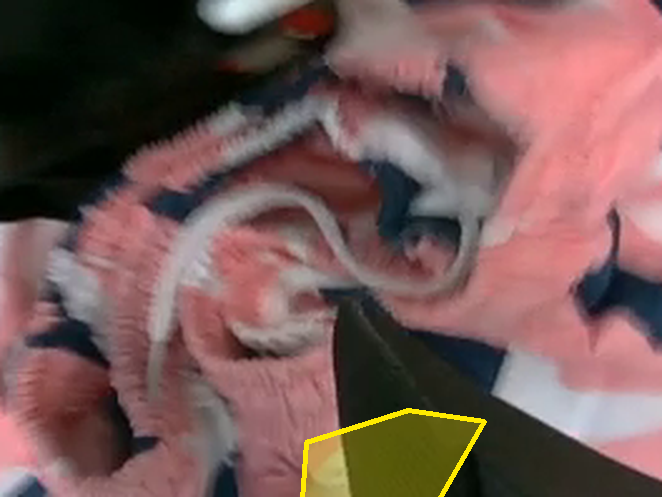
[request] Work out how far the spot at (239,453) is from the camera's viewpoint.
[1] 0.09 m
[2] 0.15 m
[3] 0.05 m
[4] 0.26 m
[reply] [4]
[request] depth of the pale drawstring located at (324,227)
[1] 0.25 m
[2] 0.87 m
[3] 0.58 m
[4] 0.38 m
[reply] [1]
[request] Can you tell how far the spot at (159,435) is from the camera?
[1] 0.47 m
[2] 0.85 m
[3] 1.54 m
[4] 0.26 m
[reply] [4]
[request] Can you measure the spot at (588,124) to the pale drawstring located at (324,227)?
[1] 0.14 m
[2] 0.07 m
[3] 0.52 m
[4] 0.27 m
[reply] [2]
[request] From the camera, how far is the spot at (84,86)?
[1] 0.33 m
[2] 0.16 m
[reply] [2]
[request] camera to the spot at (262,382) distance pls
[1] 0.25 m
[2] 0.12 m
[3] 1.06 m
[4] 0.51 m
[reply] [1]
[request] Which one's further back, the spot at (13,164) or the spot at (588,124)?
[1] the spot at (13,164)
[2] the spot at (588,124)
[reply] [2]
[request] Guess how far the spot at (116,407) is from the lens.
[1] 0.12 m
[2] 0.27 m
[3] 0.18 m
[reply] [2]
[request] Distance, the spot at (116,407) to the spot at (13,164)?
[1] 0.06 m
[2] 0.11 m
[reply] [2]
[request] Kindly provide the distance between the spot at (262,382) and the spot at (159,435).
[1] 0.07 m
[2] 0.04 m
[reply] [2]
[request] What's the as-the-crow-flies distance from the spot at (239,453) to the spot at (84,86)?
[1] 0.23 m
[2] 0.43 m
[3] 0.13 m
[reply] [3]
